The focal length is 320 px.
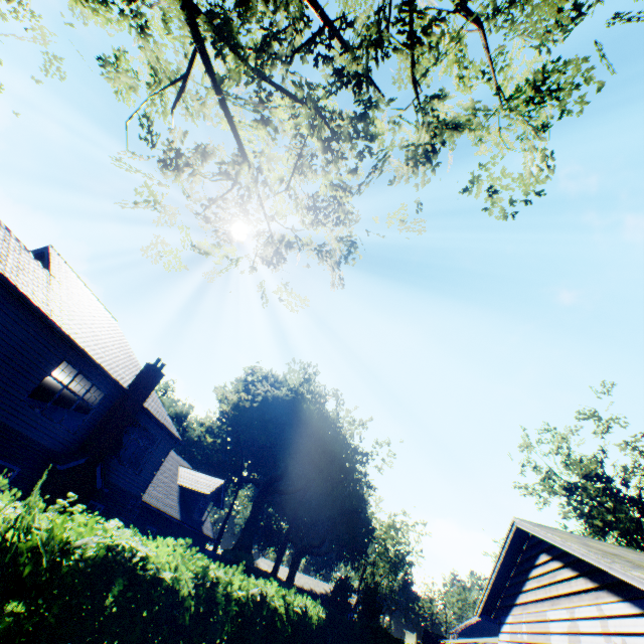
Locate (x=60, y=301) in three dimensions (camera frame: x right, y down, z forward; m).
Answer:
(-11.18, -0.88, 13.79)

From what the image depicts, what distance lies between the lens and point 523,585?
10.6 meters

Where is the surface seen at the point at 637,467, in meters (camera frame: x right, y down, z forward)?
(28.64, 13.20, 29.23)

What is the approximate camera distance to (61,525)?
3855 mm

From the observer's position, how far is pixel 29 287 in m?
11.8

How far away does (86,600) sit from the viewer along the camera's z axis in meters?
4.01

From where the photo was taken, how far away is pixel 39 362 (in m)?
12.1

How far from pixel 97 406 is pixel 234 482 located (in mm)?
42338

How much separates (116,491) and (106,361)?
6.73 metres

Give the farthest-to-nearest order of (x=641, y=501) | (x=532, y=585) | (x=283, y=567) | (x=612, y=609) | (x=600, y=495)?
(x=283, y=567), (x=600, y=495), (x=641, y=501), (x=532, y=585), (x=612, y=609)

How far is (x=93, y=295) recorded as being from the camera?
1872 cm

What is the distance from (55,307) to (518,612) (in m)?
20.2

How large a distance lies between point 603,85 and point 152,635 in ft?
41.5

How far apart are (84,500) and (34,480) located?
9.27 feet

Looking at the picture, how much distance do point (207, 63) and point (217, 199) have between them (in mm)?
2691

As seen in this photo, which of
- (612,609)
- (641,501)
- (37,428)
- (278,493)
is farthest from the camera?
(278,493)

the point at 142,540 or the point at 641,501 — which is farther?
the point at 641,501

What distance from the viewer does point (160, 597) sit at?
5.32m

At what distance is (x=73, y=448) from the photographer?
543 inches

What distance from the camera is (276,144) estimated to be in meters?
7.77

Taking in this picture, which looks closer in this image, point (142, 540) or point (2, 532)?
point (2, 532)

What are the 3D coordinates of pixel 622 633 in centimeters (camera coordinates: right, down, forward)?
(554, 574, 594)

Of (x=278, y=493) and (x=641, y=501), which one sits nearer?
(x=641, y=501)
